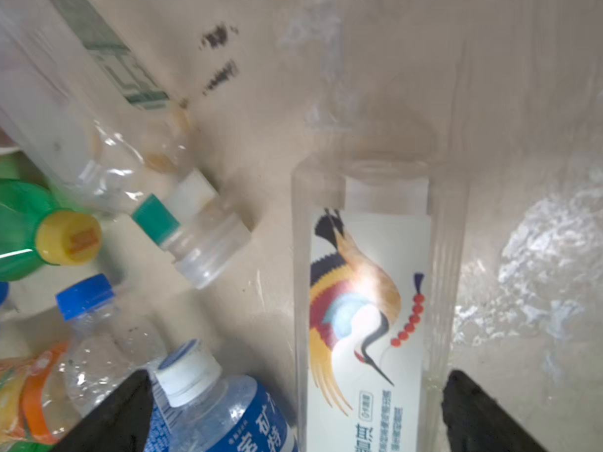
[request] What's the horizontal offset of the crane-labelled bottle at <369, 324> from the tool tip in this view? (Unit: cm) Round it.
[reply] 3 cm to the right
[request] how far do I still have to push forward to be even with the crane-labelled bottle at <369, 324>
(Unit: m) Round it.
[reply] 0.03 m
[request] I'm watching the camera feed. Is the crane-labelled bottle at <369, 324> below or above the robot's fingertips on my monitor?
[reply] above
